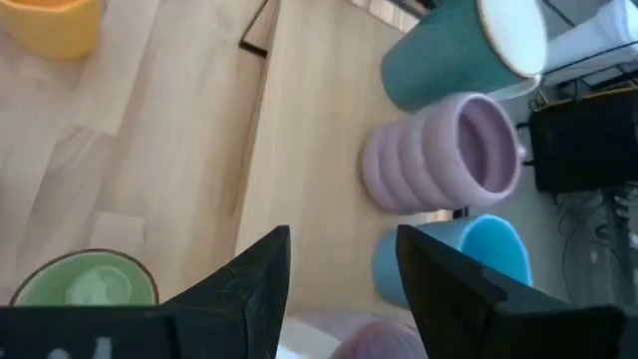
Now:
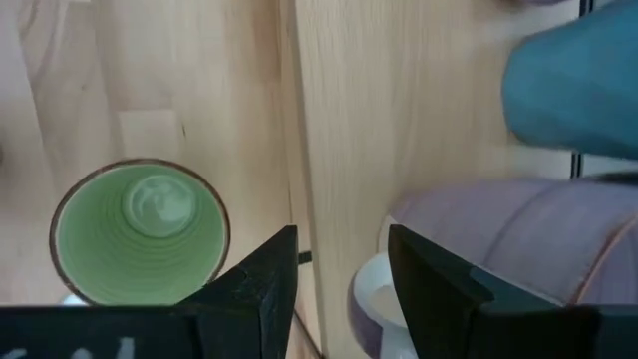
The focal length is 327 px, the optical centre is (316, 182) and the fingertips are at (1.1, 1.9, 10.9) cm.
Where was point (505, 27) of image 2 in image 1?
[377, 221]
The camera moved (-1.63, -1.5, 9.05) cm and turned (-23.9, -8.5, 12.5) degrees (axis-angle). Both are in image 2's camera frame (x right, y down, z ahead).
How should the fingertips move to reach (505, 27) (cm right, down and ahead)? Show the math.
Match in image 1: (377, 221)
Lens distortion: small
With the camera's turn undone = (377, 221) rotated by (23.9, 8.5, -12.5) degrees = (426, 59)
Shift in x = 426 - 505 = -79 px
Pixels from centre = 426 - 316 = 110 px
Depth = (focal length * move right - pixels from centre * move ahead) / shift = (327 * (-1.63) - 110 * 9.05) / (-79) = (-533.01 - 995.5) / (-79) = -1528.51 / (-79) = 19.3 cm
Right of the camera: about 11.3 cm
Down from the camera: about -9.3 cm
From the fingertips = (right, down, depth) - fingertips = (11.3, -9.3, 19.3) - (1.1, 1.9, 10.9) = (10.2, -11.2, 8.4) cm
Would closing now pinch that exact spot? no
